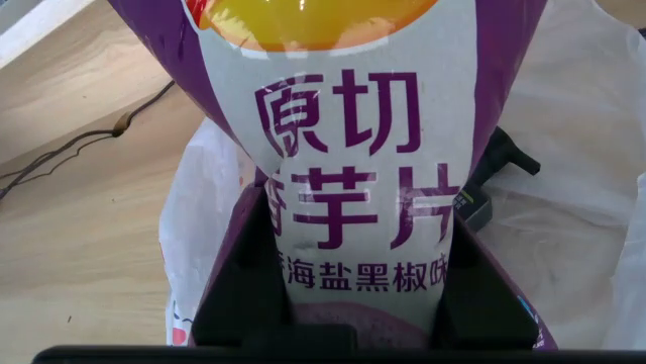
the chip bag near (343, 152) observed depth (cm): 6
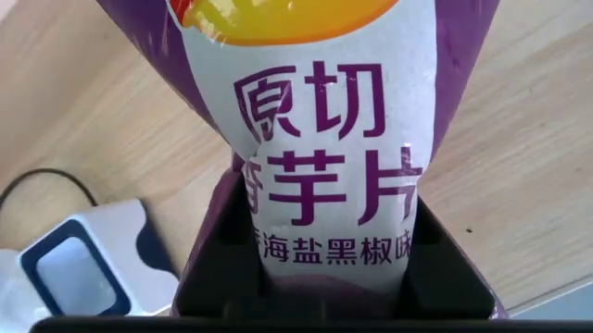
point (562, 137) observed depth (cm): 21
